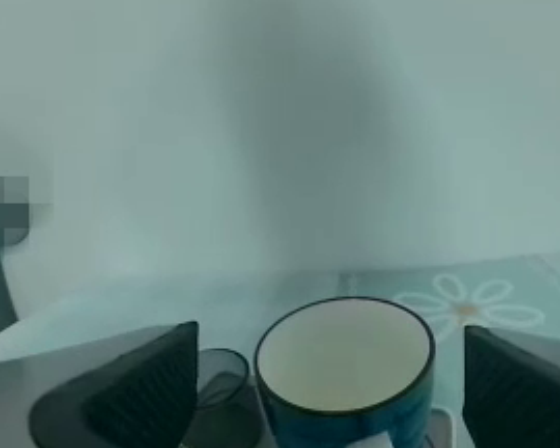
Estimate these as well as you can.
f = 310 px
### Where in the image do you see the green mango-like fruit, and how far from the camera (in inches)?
I can't answer that: there isn't a green mango-like fruit in the photo.

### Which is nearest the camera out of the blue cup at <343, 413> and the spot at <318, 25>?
the blue cup at <343, 413>

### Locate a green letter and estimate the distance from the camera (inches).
I don't see the green letter anywhere in the frame.

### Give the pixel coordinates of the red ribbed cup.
I can't answer that: there isn't a red ribbed cup in the photo.

